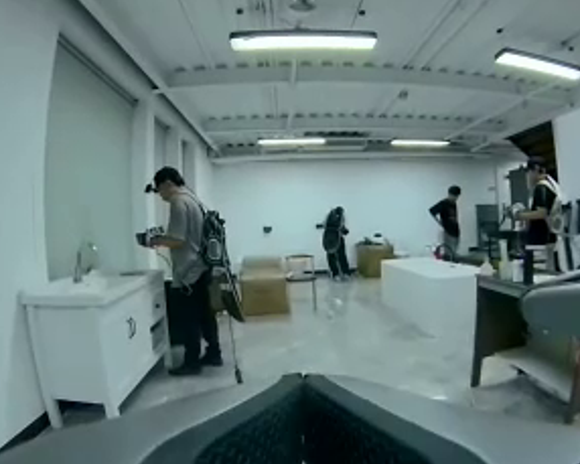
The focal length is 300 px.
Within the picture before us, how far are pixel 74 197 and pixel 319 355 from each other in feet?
7.745

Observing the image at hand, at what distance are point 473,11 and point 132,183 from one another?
12.365 feet

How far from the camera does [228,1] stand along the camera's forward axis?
2.071 meters

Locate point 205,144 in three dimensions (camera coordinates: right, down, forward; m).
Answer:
(-1.443, -1.489, 5.025)

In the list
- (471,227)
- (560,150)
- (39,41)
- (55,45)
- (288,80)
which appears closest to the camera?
(39,41)

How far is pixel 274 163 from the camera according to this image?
5101 millimetres

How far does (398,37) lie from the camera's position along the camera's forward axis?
8.601 ft

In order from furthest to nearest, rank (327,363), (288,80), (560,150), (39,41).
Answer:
(560,150) > (288,80) > (327,363) > (39,41)

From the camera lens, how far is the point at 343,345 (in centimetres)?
269.9

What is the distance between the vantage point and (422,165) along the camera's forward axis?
5.031 m

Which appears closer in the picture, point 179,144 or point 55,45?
point 55,45

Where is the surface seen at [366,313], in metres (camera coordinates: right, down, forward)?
(0.932, 1.004, 3.627)

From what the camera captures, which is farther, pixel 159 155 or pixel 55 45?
pixel 159 155

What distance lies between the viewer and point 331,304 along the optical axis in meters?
4.066

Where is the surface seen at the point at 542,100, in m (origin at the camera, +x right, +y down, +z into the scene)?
(3.537, -1.855, 3.324)

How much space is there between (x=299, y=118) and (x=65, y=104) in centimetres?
349.6

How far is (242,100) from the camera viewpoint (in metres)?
4.029

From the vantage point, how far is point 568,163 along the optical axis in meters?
3.706

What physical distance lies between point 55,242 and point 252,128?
3543 mm

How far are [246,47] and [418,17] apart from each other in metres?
1.565

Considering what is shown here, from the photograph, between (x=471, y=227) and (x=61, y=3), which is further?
(x=471, y=227)

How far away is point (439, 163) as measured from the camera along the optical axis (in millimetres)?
5043

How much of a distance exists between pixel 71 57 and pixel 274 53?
1.928m
